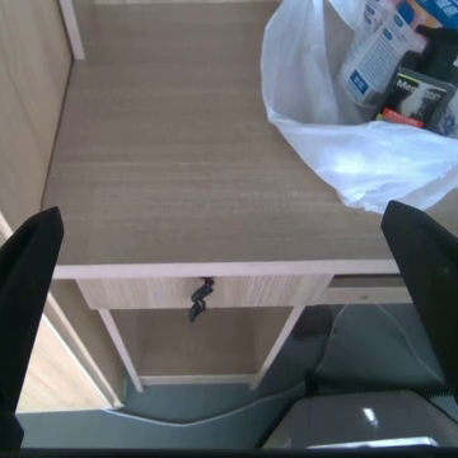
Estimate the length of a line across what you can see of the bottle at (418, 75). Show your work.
Physical span ~ 5.8 cm
Edges: (399, 66), (453, 93)
Span in the image = sqrt((453 - 399)**2 + (93 - 66)**2) = 60 px
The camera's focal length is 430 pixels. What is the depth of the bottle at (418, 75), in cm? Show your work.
Distance from the camera = focal length * physical span / span in the image = 430 * 5.8 / 60 = 41.6 cm
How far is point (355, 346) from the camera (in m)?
1.081
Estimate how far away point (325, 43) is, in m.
0.567
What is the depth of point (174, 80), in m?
0.558
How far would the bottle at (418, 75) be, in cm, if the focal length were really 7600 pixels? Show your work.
Distance from the camera = focal length * physical span / span in the image = 7600 * 5.8 / 60 = 734.7 cm
